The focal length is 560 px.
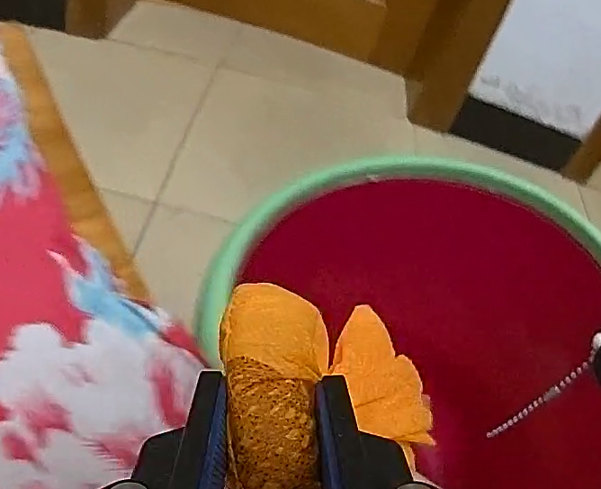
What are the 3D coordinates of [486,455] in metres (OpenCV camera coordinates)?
(0.152, 0.170, 0.411)

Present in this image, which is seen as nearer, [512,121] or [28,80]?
[28,80]

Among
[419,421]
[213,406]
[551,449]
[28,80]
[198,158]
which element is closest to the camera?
[213,406]

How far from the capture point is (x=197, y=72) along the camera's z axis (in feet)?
4.119

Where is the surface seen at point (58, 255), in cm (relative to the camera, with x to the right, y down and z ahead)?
(-9.4, 0.4, 20.2)

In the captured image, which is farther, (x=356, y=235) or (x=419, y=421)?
(x=356, y=235)

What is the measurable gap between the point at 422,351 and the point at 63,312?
1.087 feet

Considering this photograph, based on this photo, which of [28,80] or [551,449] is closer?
[28,80]

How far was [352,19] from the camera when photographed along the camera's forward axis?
138.8 centimetres

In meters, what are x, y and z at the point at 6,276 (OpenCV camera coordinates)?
(-0.112, 0.012, 0.191)

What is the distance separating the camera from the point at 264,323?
13.1cm

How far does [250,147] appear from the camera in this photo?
44.50 inches

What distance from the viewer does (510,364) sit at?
0.387 m

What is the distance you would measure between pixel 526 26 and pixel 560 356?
1.014 metres

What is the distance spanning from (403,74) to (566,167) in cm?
51.4

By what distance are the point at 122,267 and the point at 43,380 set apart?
0.183 feet

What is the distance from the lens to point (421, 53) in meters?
1.366

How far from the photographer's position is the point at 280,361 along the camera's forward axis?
12.2cm

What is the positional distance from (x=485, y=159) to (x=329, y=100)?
41.1 centimetres

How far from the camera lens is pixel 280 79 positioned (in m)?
1.313

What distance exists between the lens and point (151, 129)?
3.594 feet

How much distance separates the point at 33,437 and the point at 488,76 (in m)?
1.275

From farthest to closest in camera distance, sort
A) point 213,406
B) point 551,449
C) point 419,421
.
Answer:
point 551,449
point 419,421
point 213,406
